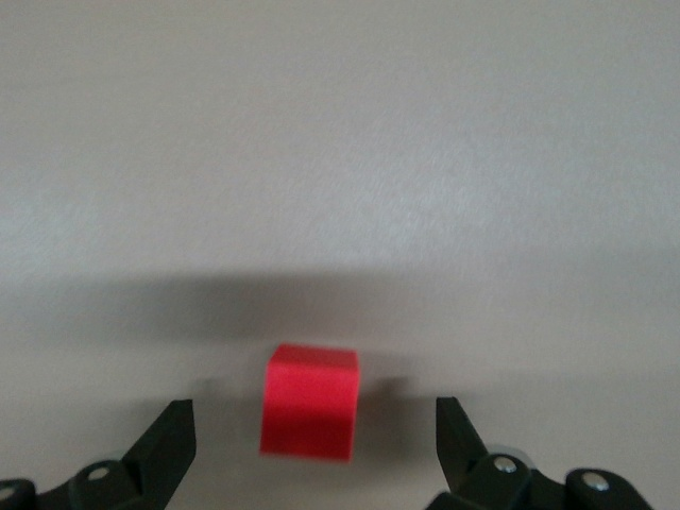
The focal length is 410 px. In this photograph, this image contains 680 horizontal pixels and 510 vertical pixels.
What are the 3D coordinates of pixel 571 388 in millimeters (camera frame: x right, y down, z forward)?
(100, 58, 179)

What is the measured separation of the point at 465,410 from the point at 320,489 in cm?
7.3

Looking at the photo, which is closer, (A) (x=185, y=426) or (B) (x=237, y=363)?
(A) (x=185, y=426)

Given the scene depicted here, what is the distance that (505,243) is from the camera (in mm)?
178

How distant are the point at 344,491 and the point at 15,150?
20.7cm

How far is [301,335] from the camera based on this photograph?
0.179m

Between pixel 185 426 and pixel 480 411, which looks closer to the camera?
pixel 185 426

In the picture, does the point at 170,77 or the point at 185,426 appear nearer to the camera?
the point at 185,426

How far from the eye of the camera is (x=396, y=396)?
180mm

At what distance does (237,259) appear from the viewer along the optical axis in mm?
178

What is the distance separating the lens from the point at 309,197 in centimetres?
17.7

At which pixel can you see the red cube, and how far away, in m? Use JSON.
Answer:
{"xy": [310, 402], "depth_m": 0.152}

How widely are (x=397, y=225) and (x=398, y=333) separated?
0.153 ft

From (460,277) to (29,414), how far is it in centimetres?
19.8

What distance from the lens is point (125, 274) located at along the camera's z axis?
0.178 m

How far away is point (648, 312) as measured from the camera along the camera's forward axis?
0.179m

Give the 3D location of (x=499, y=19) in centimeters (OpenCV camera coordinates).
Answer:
(6.8, -10.2, 17.6)

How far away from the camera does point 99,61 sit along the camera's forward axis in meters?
0.176
